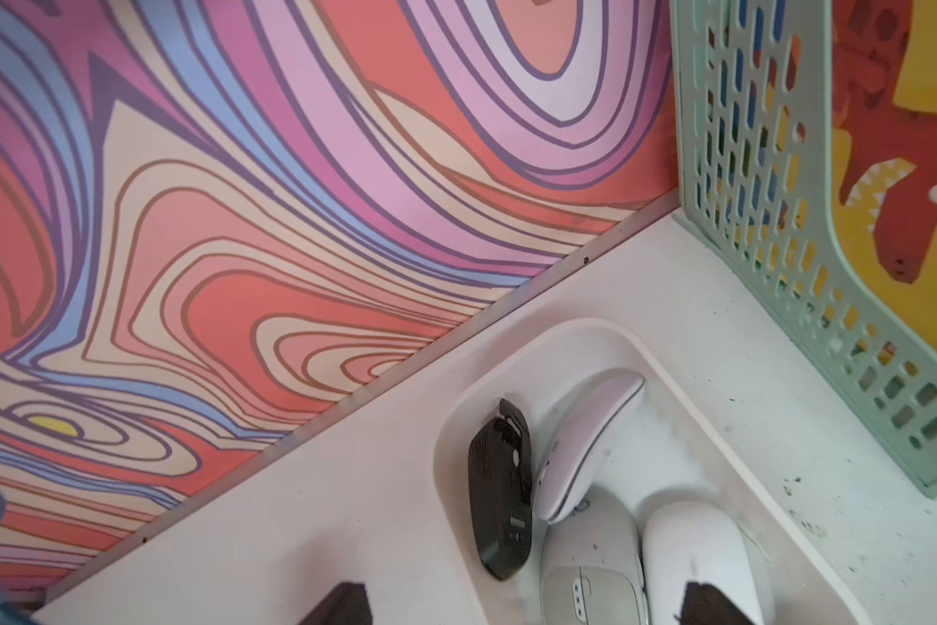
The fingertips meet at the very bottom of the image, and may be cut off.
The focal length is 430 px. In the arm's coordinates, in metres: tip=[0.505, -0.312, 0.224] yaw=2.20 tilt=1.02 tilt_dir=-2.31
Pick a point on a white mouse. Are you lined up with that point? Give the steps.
White mouse: pixel (594, 605)
Going straight down, the gripper lands at: (618, 623)
Error right in the image ≈ -0.013 m
Error up in the image ≈ 0.008 m
Image right, in the arm's axes = (cos(yaw), sin(yaw)) = (cos(2.20), sin(2.20)) = (-0.589, 0.808)
Image up, in the arm's axes = (-sin(yaw), cos(yaw)) = (-0.808, -0.589)
Move = error right × image right + error up × image up = -0.013 × (-0.589, 0.808) + 0.008 × (-0.808, -0.589) = (0.001, -0.015) m
Target = tip + move = (0.505, -0.312) + (0.001, -0.015) = (0.506, -0.327) m
Distance to move = √(0.001² + (-0.015)²) = 0.015 m
Lined up (within 0.02 m)? 0.015 < 0.02, so yes
